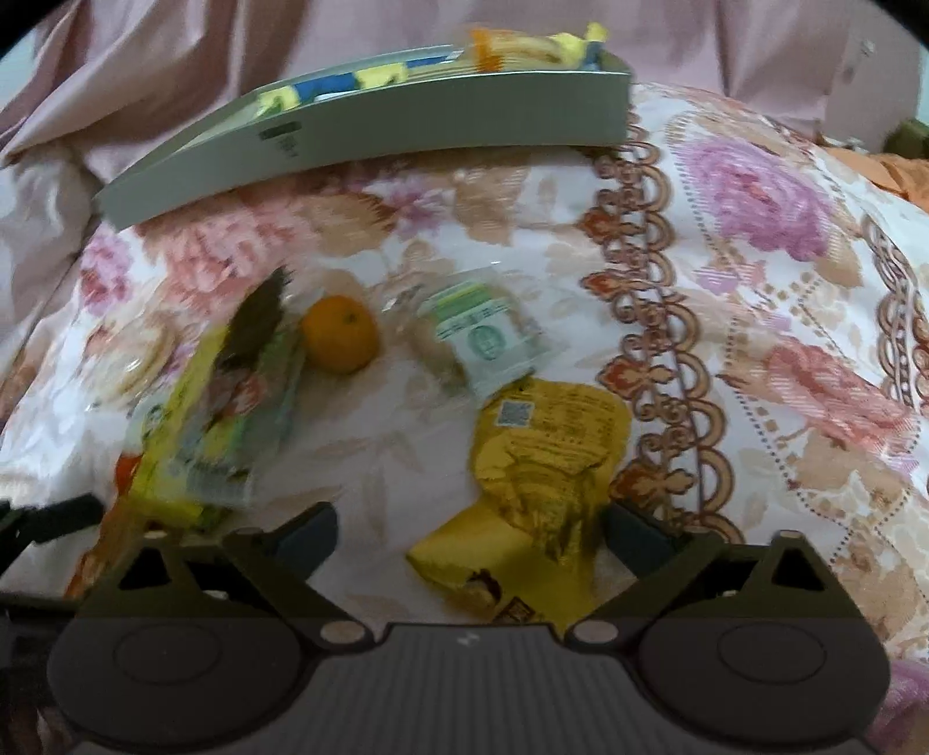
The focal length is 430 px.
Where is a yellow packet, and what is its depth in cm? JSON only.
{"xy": [550, 444], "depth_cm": 15.8}
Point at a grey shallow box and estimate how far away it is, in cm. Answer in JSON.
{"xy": [227, 150], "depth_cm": 17.4}
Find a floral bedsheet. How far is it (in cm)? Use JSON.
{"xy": [711, 271], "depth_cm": 19.6}
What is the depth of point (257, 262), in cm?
24.8
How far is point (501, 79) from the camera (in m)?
0.141
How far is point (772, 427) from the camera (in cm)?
14.7
